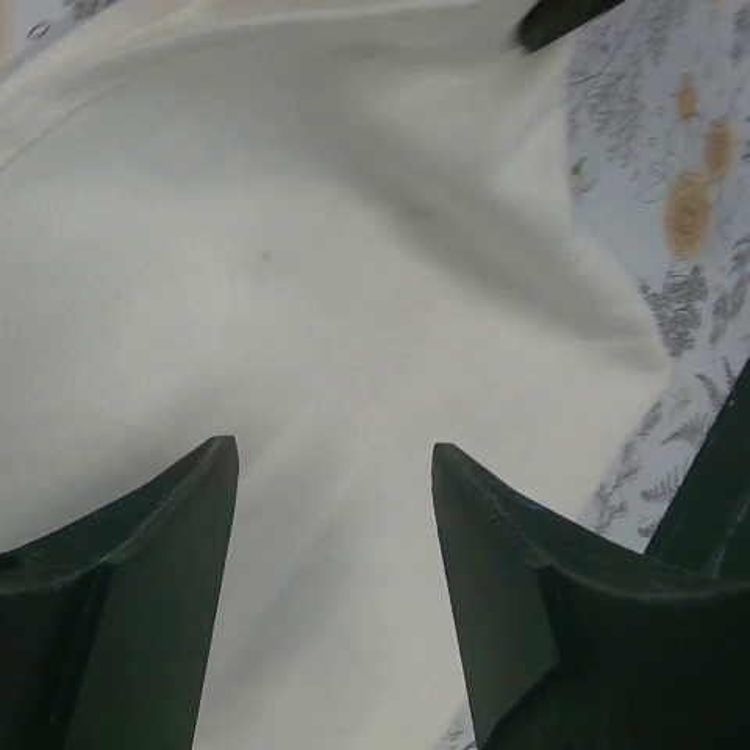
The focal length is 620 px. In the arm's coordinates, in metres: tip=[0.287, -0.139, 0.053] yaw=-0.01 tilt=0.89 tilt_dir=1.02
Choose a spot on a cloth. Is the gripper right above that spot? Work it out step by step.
Cloth: pixel (321, 257)
Going straight down, the gripper lands at: (259, 422)
Offset right in the picture ≈ 0.022 m
Offset up in the picture ≈ 0.049 m
Picture right, in the arm's axes = (cos(yaw), sin(yaw)) = (cos(-0.01), sin(-0.01)) = (1.000, -0.010)
Picture up, in the arm's axes = (-sin(yaw), cos(yaw)) = (0.010, 1.000)
Move = offset right · picture right + offset up · picture up = 0.022 · (1.000, -0.010) + 0.049 · (0.010, 1.000) = (0.022, 0.049) m
Target = tip + move = (0.287, -0.139) + (0.022, 0.049) = (0.309, -0.090) m
Distance to move = √(0.022² + 0.049²) = 0.054 m
Lined up (within 0.02 m)? 0.054 ≥ 0.02, so no
